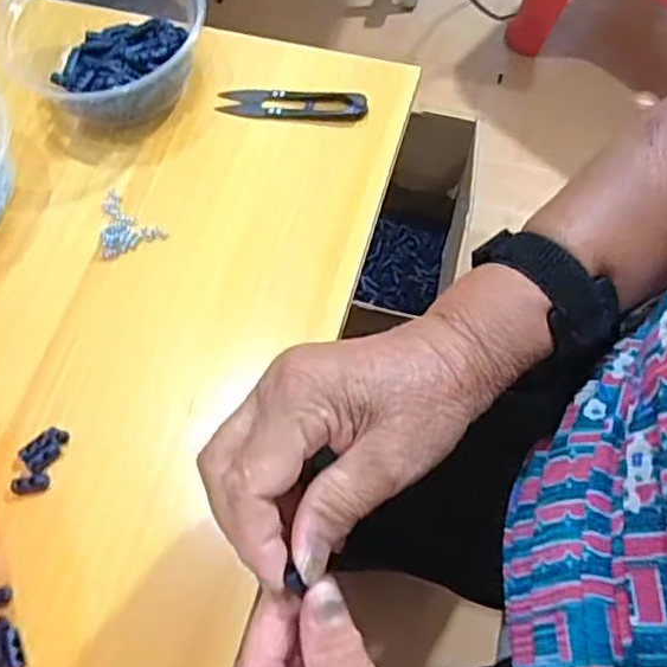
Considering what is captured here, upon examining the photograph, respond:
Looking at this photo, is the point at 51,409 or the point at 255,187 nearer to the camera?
the point at 51,409

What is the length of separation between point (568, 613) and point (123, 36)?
44.3 cm

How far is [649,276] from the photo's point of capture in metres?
0.309

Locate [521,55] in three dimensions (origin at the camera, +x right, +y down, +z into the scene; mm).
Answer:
(309, -462, 1121)

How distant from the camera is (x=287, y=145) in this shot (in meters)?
0.467

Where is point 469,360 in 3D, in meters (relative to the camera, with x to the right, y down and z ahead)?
(0.056, 0.010, 0.294)

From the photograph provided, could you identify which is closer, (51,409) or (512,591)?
(512,591)

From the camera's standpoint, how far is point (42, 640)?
36.5cm

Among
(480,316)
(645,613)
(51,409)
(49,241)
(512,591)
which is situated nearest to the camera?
(645,613)

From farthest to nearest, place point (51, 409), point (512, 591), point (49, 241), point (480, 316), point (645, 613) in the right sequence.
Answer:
1. point (49, 241)
2. point (51, 409)
3. point (512, 591)
4. point (480, 316)
5. point (645, 613)

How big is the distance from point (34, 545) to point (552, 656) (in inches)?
10.21

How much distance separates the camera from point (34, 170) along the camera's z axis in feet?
1.546

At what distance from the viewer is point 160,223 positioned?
0.447 m

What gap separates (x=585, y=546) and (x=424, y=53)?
3.302 feet

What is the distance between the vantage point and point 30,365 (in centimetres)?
42.0

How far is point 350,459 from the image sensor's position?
27.8 centimetres

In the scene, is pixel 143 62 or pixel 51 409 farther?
pixel 143 62

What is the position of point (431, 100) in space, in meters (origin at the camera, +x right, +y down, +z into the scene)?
(0.157, -0.377, 1.097)

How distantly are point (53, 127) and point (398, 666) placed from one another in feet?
2.158

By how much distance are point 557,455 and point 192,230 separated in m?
0.259

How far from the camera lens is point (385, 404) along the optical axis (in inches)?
11.00

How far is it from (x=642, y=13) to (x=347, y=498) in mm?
1075

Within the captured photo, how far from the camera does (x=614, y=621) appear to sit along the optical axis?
26.6 centimetres
